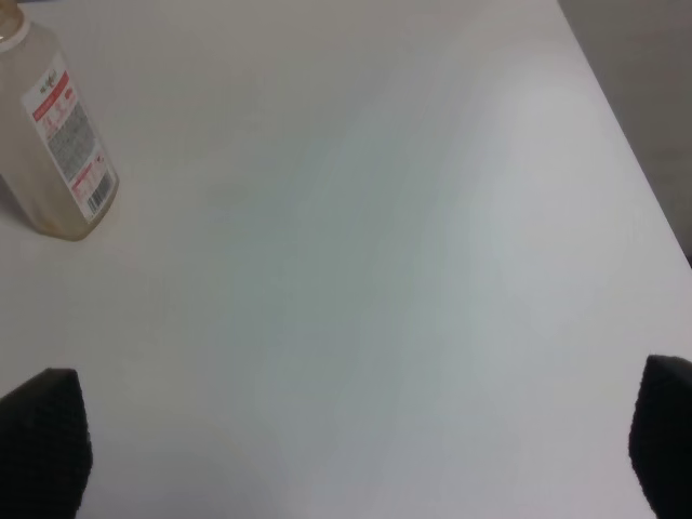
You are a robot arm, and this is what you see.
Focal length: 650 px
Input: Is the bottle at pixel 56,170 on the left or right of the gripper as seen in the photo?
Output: Left, as far as I can tell.
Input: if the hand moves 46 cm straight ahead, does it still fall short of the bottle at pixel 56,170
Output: no
